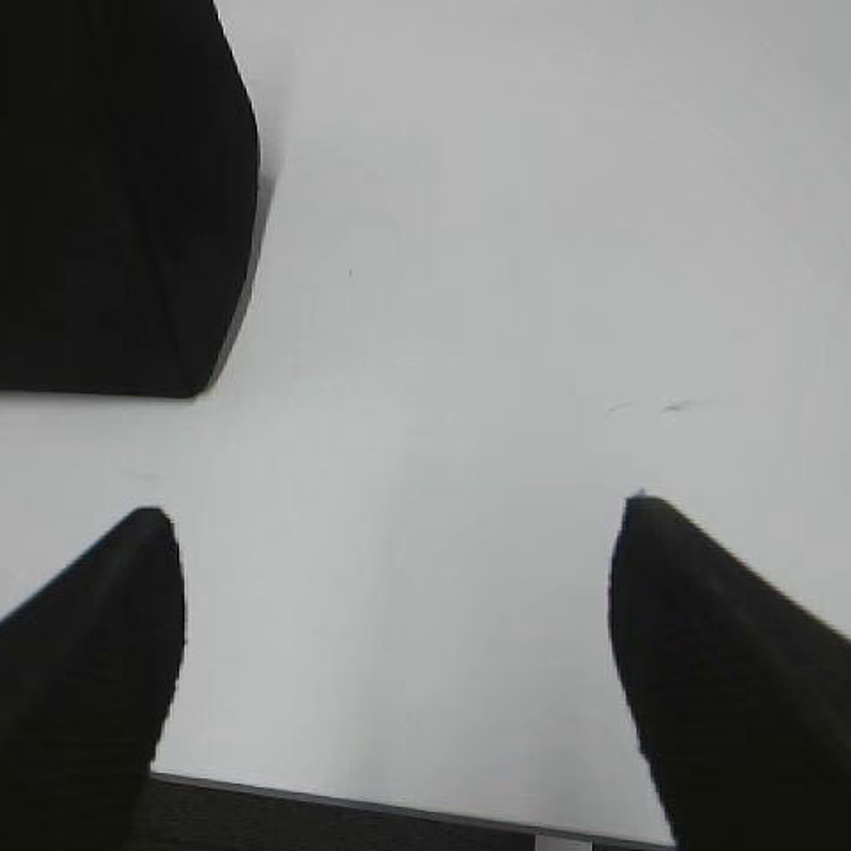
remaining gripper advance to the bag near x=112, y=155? Estimated 20.8 centimetres.
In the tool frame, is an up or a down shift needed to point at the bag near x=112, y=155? You'd move up.
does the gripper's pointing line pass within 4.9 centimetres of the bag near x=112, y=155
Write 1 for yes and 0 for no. 0
